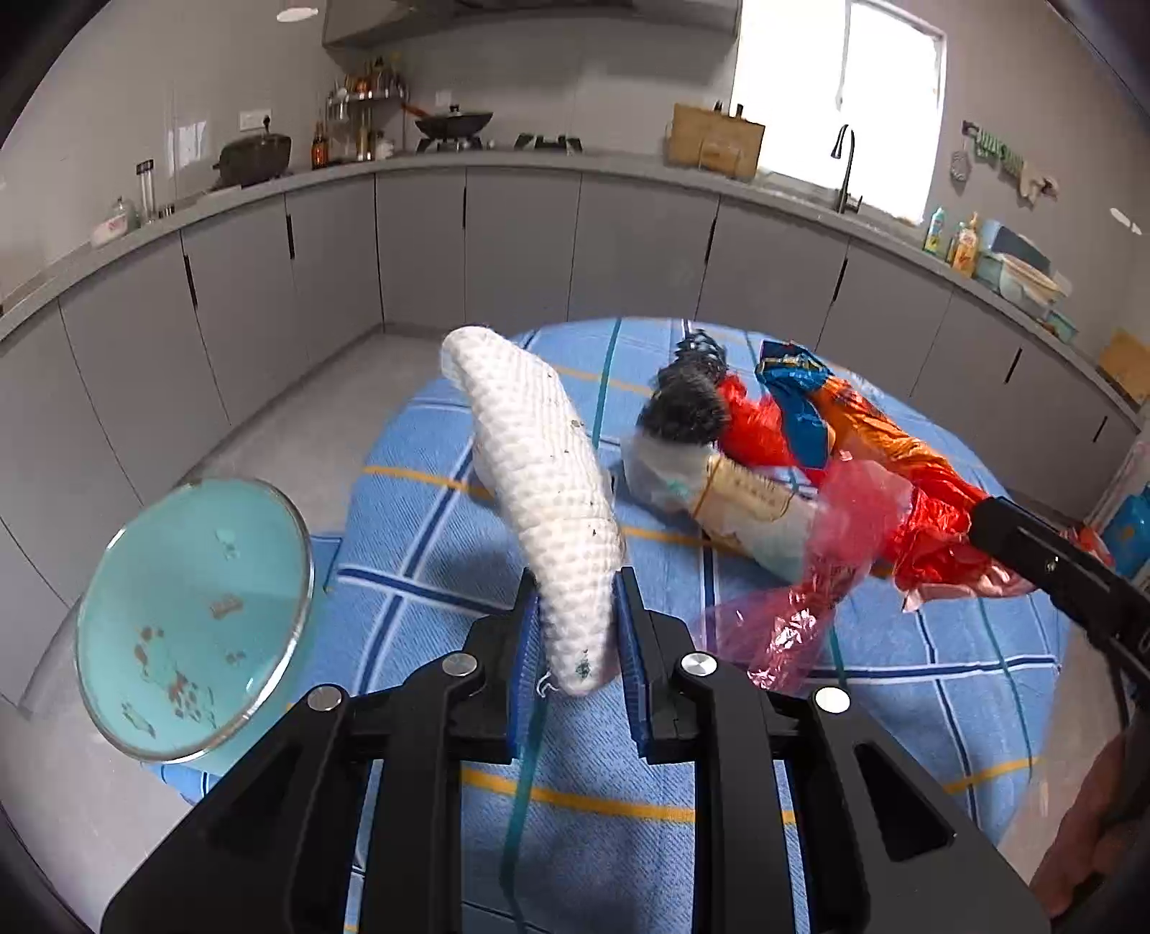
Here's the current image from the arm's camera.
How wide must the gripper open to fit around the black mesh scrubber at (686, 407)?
0.042 meters.
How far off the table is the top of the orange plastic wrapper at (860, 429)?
0.120 meters.
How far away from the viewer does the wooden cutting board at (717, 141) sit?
1.284 meters.
